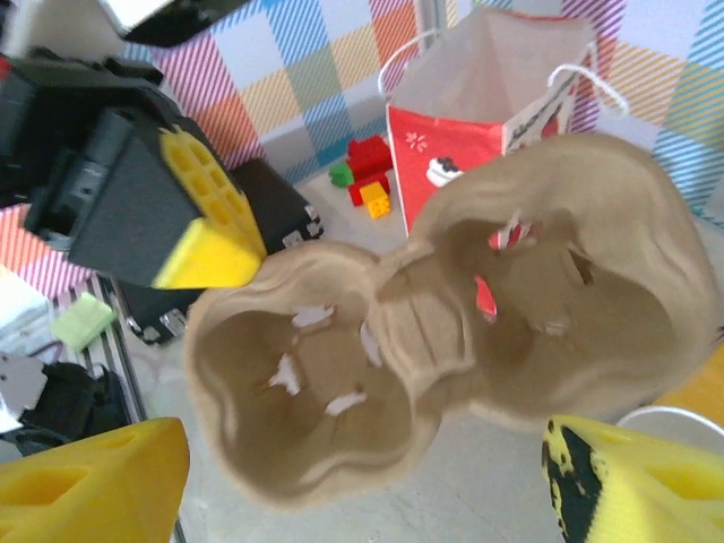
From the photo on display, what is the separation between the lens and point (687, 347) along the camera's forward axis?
0.523ft

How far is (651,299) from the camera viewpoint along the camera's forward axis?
0.566ft

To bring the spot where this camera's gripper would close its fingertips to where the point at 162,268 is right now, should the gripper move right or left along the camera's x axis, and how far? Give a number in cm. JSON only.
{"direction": "left", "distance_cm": 7.4}

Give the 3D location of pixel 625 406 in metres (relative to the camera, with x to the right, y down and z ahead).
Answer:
(0.101, 0.050, 0.165)

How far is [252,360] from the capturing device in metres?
0.21

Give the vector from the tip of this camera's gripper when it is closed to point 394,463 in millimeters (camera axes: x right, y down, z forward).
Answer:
(14, 42, 86)

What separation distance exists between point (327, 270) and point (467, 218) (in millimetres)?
62

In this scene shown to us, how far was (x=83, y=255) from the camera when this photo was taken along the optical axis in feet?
0.54

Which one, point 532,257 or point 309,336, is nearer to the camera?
point 532,257

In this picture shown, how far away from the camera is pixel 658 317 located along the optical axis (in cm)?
16.9

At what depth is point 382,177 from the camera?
69.9 cm

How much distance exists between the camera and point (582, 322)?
7.43 inches

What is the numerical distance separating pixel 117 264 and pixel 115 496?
0.12 metres

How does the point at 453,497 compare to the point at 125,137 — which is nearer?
the point at 125,137

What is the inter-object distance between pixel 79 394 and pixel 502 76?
0.59 meters

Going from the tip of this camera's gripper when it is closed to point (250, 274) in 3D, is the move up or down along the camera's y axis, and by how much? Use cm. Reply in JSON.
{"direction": "up", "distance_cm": 3.5}

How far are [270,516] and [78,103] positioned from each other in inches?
17.16

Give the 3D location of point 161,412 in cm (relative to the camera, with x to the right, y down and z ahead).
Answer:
(-24.7, 17.6, 55.8)

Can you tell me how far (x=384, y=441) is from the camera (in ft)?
0.62

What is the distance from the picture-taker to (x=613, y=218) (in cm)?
16.8

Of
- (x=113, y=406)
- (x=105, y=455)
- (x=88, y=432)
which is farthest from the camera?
(x=113, y=406)

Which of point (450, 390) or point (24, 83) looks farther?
point (450, 390)

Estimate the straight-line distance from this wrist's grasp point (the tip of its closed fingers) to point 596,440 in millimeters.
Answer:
44

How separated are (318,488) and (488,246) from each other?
0.13m

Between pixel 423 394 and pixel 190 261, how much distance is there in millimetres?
104

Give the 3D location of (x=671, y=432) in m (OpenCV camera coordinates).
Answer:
(0.216, 0.110, 0.303)

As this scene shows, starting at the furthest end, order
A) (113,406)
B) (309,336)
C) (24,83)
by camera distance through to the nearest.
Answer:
1. (113,406)
2. (309,336)
3. (24,83)
